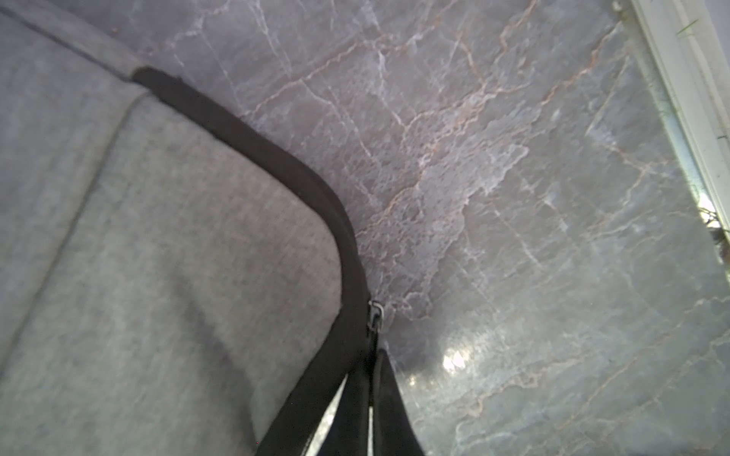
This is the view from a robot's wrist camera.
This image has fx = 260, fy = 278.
I need to know: is point (479, 224) over 4 cm from the camera?
Answer: Yes.
For this image, determine the depth of point (317, 140). (Unit: centimetres)
Answer: Maybe 9.0 cm.
Taking 4 cm as the threshold, is point (597, 91) beyond it from the camera?
Answer: Yes.
Kindly provide the distance between point (479, 224) and point (317, 140). (Unit: centimetres)
Answer: They're about 6.4 cm apart.
What's the camera depth reading for point (154, 133), in centimetres?
Answer: About 7.8 cm from the camera.
How far off is point (514, 345) from point (595, 220), in centimetres?
Answer: approx 5.1 cm
What's the distance to point (514, 345) from the camera position, in centimetres?
Answer: Maybe 9.6 cm.
